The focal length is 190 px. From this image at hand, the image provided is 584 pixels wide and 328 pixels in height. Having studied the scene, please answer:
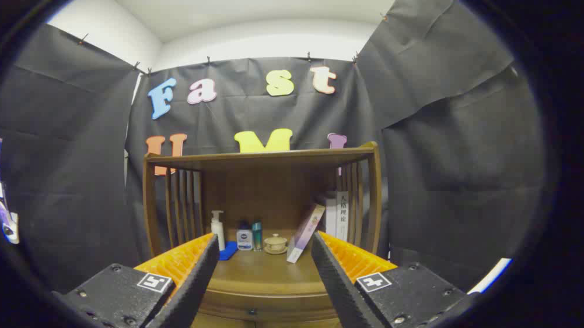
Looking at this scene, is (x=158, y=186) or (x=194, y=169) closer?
(x=194, y=169)

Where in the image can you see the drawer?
[269,305]

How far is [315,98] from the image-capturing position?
1.173 m

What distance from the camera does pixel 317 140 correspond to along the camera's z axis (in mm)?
1126

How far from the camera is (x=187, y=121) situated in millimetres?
1065

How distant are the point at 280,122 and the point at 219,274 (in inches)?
38.79

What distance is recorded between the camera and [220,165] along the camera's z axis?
0.481 meters

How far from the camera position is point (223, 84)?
3.781 feet

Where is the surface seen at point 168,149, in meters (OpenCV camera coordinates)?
(-0.779, -0.105, 1.011)

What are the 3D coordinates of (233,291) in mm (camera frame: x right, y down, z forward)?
(-130, 367, 344)

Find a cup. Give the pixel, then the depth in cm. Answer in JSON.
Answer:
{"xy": [275, 243], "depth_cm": 60.5}

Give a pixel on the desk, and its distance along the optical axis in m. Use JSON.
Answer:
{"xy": [263, 275], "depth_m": 0.450}

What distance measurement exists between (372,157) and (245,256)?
561mm

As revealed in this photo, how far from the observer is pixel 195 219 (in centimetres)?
64.9

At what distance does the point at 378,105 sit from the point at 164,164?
1.235 m

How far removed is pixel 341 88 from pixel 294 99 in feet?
1.200

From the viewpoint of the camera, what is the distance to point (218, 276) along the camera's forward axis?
41.2 cm

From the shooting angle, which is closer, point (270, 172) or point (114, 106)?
point (270, 172)

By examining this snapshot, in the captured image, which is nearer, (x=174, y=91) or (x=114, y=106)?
(x=114, y=106)

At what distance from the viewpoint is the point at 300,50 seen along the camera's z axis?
151.3 cm

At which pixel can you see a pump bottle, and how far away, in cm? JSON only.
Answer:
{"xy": [218, 228], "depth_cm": 61.4}
